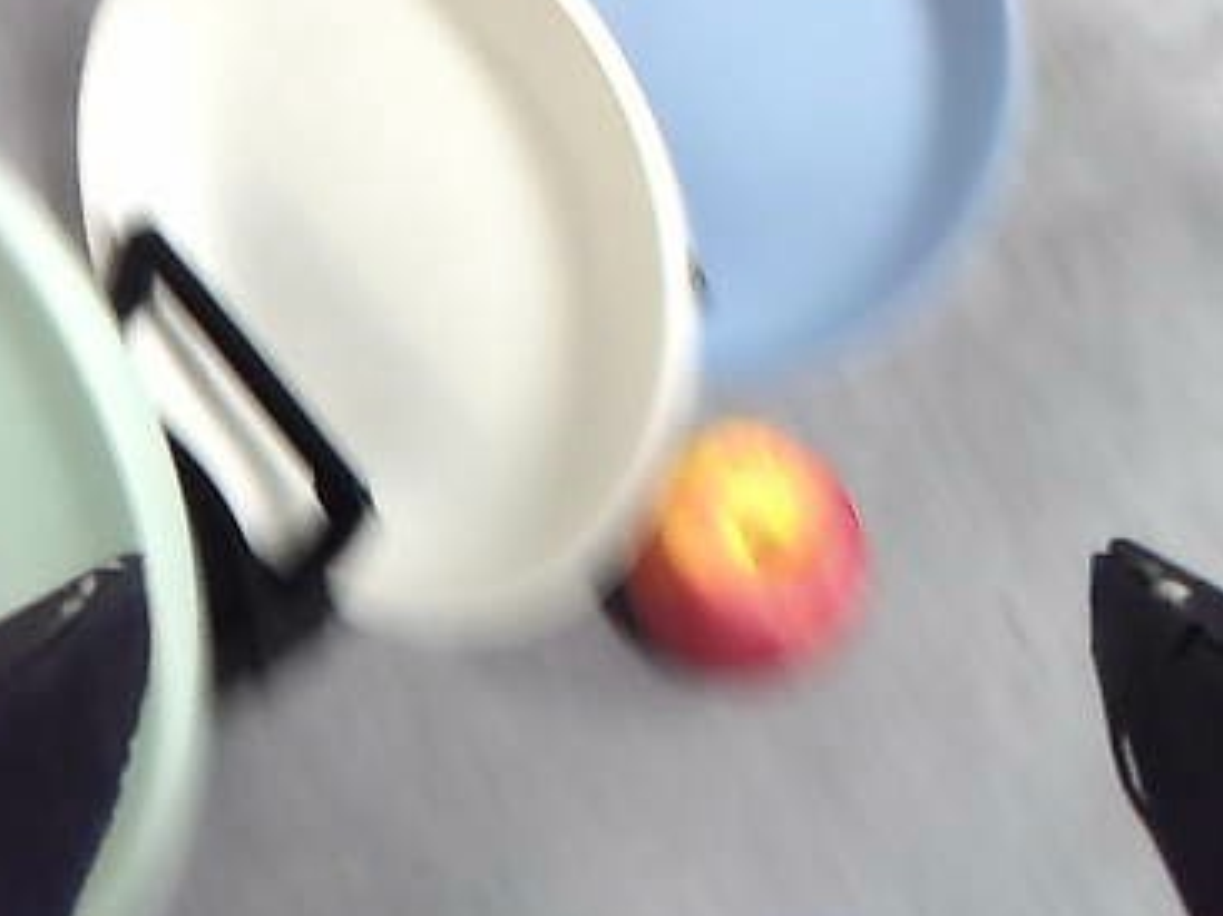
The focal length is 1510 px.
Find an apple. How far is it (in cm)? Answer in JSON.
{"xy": [750, 566], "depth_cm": 44.4}
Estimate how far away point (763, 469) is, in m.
0.457
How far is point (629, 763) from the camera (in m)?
0.459
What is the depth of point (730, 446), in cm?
46.0
